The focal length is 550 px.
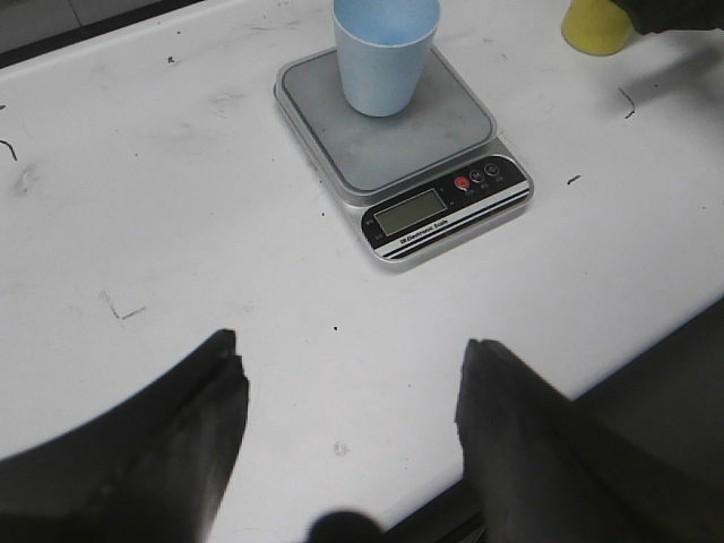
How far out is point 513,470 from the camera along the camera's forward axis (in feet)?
0.311

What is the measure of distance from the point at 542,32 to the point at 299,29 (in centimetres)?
24.1

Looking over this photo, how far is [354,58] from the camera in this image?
38.4 centimetres

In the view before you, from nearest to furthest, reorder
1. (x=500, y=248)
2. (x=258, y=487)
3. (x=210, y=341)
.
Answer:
(x=210, y=341), (x=258, y=487), (x=500, y=248)

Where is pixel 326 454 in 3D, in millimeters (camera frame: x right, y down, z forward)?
(-23, 132, 355)

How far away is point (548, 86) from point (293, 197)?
26.4cm

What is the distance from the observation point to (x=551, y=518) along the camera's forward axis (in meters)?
0.082

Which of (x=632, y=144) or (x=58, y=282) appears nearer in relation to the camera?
(x=58, y=282)

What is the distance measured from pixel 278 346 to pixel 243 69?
0.884ft

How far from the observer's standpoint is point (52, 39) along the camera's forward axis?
516 millimetres

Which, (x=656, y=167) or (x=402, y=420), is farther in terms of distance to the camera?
(x=656, y=167)

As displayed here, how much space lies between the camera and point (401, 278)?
41.7cm

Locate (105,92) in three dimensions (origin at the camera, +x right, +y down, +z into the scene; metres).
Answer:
(-0.226, -0.136, 0.492)

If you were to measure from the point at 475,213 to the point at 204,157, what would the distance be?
0.745ft

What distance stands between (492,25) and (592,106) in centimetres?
13.2

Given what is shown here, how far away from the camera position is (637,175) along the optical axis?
1.560 ft

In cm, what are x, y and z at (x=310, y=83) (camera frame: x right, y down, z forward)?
(-4.3, -13.4, 45.6)

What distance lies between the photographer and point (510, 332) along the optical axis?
401 millimetres

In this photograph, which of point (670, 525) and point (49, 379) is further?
point (49, 379)

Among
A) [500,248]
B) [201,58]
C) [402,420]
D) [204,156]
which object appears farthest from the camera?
[201,58]

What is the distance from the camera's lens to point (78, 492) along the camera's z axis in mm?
62

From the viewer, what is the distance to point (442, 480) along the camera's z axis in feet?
1.151

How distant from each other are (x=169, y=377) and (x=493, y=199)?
368mm
